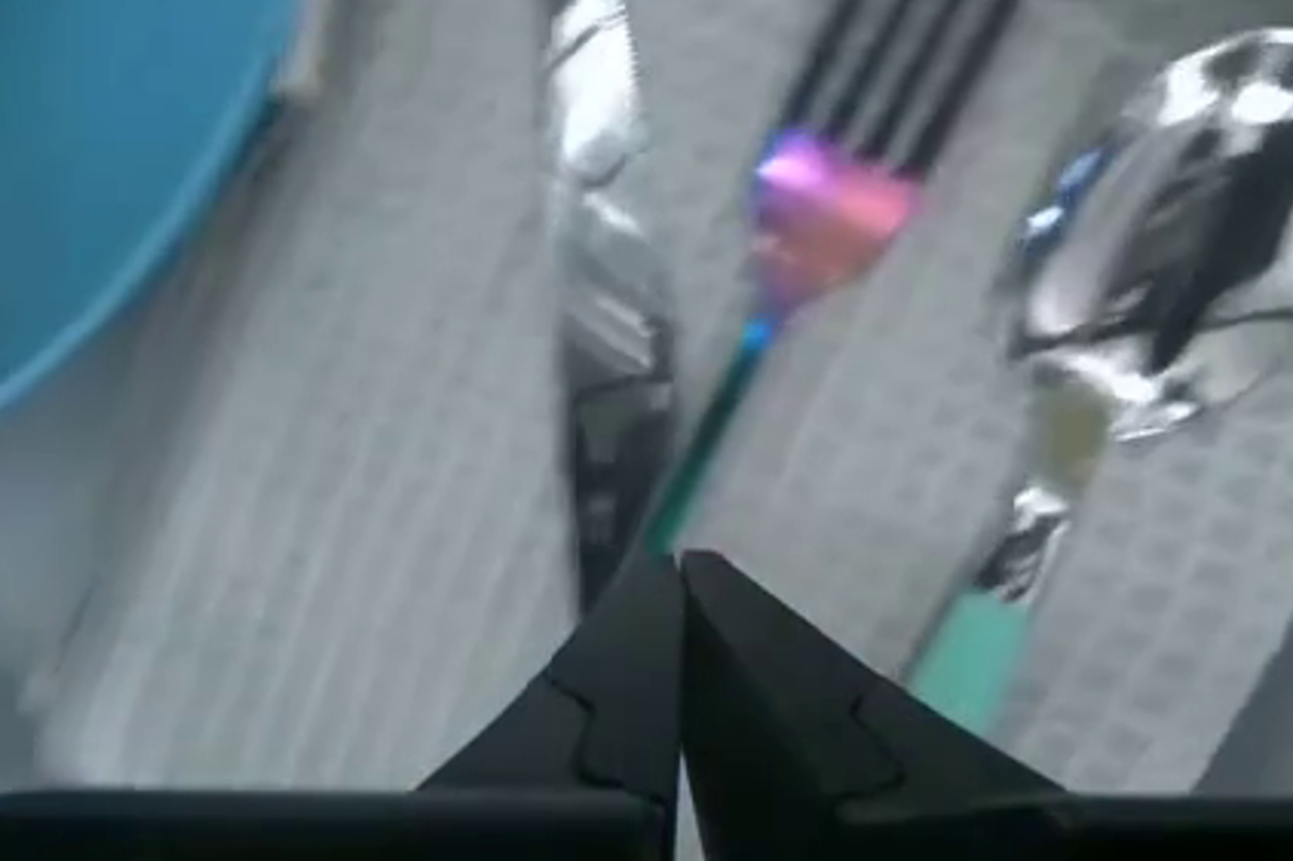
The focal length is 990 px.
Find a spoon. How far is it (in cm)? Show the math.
Location: (1184, 237)
Edges: (1009, 276), (1189, 418)
Span in the image = √((1189 - 1009)² + (418 - 276)²) = 229 px
True span ≈ 3.3 cm
Distance from the camera = focal length × true span / span in the image = 990 × 3.3 / 229 = 14.3 cm
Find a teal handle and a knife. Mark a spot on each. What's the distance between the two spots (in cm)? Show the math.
Teal handle: at (966, 666), depth ≈ 15.2 cm
Knife: at (614, 277), depth ≈ 15.5 cm
Offset in the image plane ≈ 8.1 cm
Depth offset = 15.5 - 15.2 = 0.3 cm
Distance = √(offset in the image plane² + depth offset²) = √(8.1² + 0.3²) = 8.1 cm
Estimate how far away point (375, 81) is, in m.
0.166
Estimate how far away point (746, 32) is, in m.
0.152
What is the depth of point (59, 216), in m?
0.169
